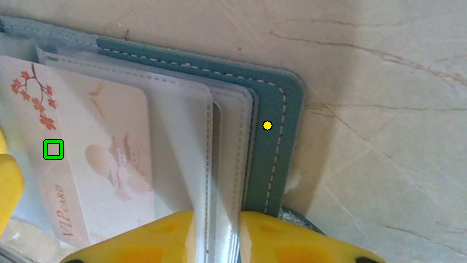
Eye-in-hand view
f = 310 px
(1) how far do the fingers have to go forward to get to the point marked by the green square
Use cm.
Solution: approx. 2.0 cm
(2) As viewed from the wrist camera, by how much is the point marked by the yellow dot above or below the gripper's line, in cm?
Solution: up 3.6 cm
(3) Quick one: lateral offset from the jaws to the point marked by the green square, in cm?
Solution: left 5.6 cm
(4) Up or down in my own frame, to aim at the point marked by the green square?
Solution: up
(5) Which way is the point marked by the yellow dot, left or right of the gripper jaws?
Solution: right
